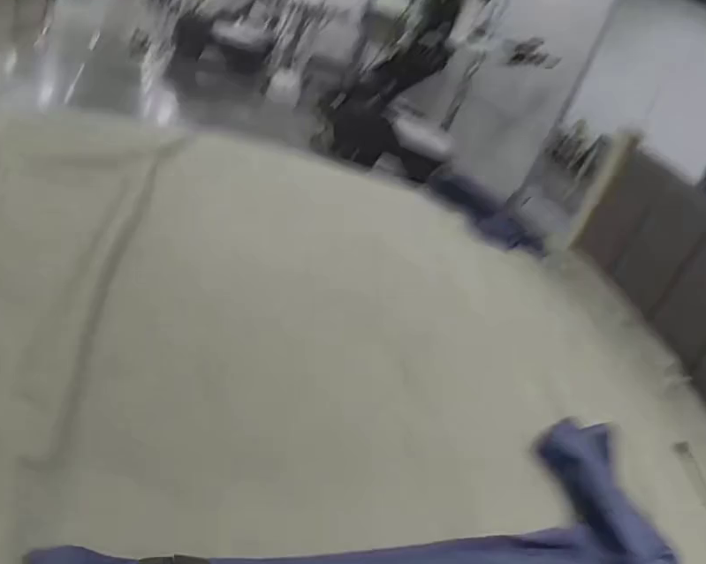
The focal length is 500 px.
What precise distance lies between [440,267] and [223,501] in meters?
0.543

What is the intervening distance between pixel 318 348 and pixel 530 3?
339.8 cm

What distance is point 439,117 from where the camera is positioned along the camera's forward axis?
12.511ft

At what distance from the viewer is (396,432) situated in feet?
1.317

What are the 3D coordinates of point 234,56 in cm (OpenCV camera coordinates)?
(-82.2, -182.2, 372.0)

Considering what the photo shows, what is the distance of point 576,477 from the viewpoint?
47.2 centimetres

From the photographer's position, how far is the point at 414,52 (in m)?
2.557

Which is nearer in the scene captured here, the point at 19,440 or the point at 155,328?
the point at 19,440

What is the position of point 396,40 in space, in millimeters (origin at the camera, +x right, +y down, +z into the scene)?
(313, -1310, 2621)

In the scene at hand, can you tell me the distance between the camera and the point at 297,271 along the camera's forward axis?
0.544 metres

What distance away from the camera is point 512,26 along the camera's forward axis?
3.125 metres

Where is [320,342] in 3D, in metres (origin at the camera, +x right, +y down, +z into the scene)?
(-0.029, 0.055, 0.455)

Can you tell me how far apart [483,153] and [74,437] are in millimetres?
3414

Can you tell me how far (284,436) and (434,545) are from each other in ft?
0.439

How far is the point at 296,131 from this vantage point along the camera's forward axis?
2904mm

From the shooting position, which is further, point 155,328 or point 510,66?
point 510,66

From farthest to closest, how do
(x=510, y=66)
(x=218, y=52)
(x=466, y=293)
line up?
(x=218, y=52)
(x=510, y=66)
(x=466, y=293)

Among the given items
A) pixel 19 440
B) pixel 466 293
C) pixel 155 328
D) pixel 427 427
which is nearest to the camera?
pixel 19 440

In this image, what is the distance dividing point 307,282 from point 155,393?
9.73 inches

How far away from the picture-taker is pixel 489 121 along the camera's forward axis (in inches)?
130.75

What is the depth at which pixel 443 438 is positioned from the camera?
0.426 metres

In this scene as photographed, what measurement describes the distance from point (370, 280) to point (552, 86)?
9.045 feet
